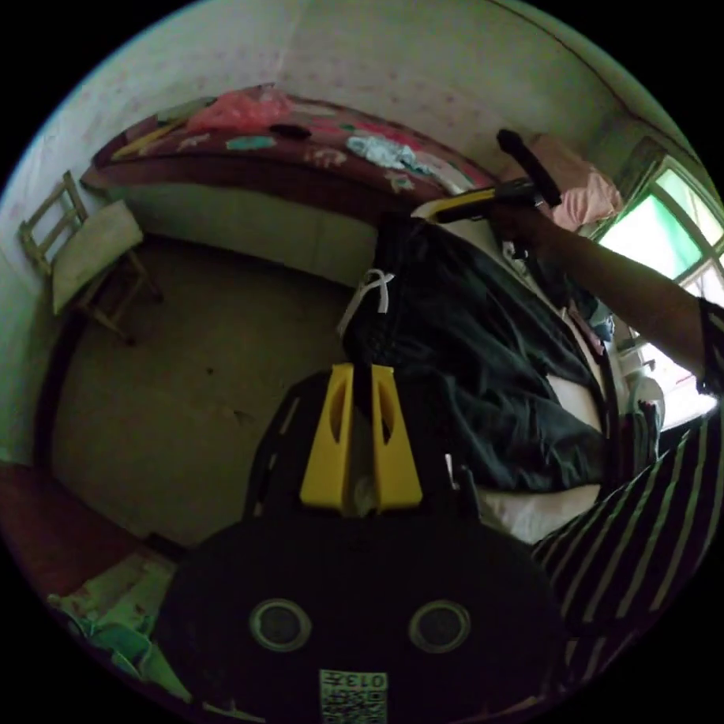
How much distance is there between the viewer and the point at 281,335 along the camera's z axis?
44.95 inches

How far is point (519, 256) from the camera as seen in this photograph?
1.744 ft

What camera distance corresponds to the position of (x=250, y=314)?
113.2 cm

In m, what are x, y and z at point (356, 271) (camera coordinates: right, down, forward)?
(-0.027, -0.445, 1.047)

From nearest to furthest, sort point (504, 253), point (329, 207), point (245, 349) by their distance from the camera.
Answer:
point (504, 253)
point (329, 207)
point (245, 349)

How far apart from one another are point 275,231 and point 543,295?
3.717 ft

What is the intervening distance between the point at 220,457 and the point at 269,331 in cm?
69.3

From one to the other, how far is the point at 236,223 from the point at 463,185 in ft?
4.478

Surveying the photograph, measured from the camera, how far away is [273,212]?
788mm

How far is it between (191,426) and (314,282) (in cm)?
106.0

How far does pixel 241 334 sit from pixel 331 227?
706 millimetres

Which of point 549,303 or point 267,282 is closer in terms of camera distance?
point 549,303

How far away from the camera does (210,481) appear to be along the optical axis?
31.54 inches

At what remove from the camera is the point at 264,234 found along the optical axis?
0.906 m

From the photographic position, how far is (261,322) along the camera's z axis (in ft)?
3.726

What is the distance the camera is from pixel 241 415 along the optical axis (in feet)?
3.161

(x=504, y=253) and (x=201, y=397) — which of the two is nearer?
(x=504, y=253)

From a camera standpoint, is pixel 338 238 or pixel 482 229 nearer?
pixel 482 229

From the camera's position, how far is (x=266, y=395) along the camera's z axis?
40.47 inches

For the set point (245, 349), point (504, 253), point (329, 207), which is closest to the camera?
point (504, 253)

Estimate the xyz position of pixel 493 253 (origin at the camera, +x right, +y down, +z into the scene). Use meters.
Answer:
(0.403, -0.335, 0.565)

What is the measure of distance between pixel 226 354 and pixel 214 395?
0.743ft

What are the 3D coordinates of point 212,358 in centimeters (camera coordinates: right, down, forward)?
(-77.5, -2.2, 100.0)
